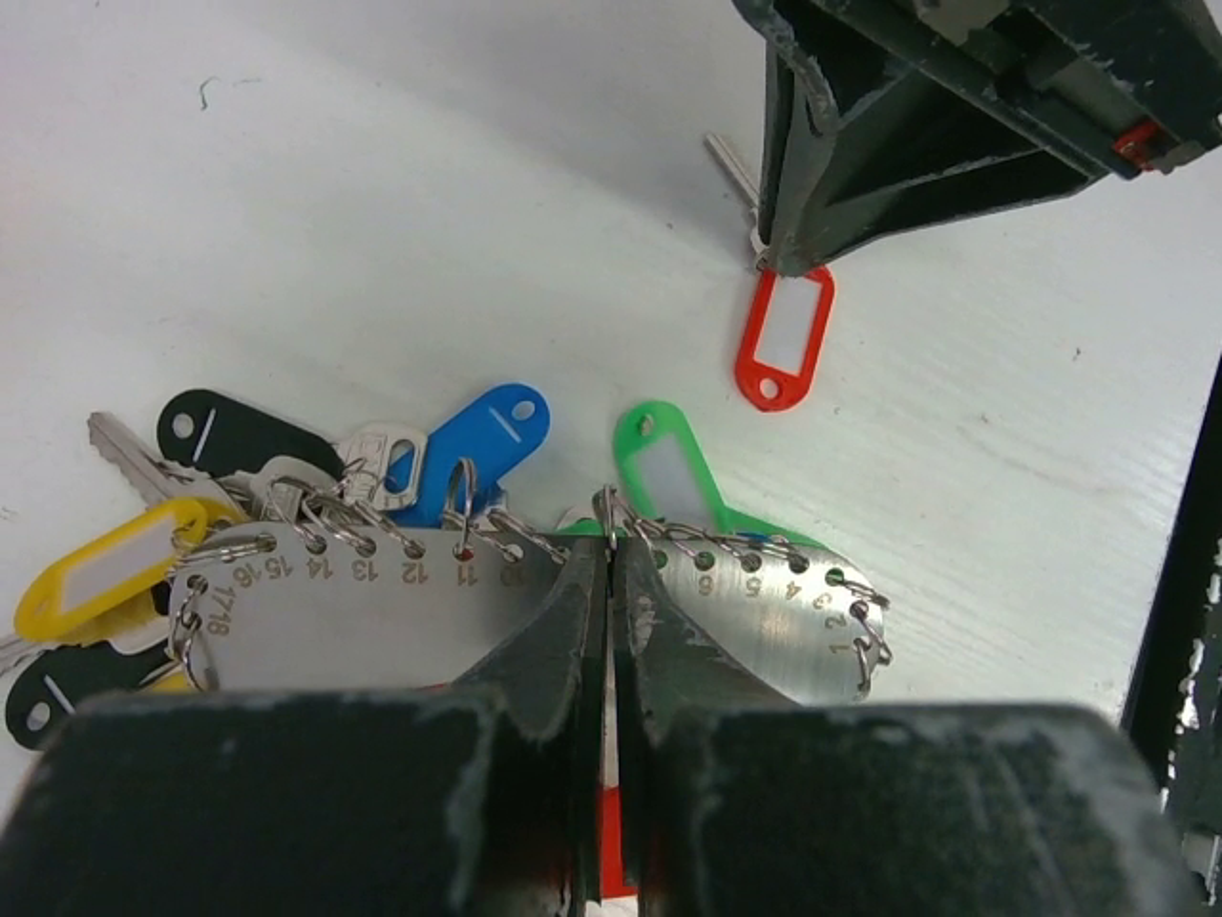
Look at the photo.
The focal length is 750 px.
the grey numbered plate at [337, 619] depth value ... 154 mm
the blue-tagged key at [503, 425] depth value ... 191 mm
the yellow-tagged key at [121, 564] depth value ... 167 mm
